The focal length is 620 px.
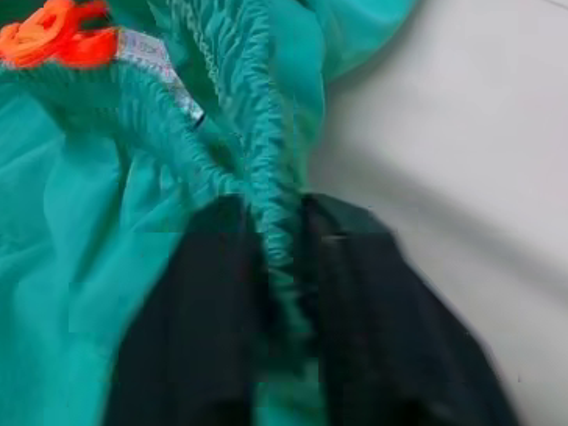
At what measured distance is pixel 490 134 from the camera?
0.198m

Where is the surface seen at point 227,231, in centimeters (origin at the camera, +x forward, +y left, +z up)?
(7.8, 0.7, -0.2)

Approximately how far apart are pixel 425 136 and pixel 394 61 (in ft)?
0.103

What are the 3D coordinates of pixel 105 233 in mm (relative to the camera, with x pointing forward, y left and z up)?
(178, 53, -6)

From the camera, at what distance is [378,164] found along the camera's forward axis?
0.196 meters

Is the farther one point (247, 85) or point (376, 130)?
point (376, 130)

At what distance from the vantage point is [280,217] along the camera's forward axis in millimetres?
85

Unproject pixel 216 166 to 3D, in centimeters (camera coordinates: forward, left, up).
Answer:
(12.0, 1.3, 0.9)

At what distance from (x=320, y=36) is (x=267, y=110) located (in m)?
0.108

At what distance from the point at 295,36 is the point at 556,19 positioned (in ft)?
0.329

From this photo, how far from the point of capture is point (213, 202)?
0.085m

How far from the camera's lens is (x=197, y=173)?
125mm

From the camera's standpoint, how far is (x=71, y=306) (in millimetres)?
172

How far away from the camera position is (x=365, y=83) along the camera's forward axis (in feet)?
0.685

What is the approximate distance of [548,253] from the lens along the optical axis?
0.176 m

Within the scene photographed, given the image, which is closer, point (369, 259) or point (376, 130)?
point (369, 259)

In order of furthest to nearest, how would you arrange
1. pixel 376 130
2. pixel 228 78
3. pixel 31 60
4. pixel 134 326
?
pixel 376 130 → pixel 31 60 → pixel 228 78 → pixel 134 326

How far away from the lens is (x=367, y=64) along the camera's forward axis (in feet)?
0.682

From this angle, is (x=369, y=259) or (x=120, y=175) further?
(x=120, y=175)

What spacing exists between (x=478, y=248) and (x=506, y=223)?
0.012m

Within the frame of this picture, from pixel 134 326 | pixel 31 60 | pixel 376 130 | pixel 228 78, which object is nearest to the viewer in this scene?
pixel 134 326

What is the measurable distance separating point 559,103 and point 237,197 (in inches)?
6.02
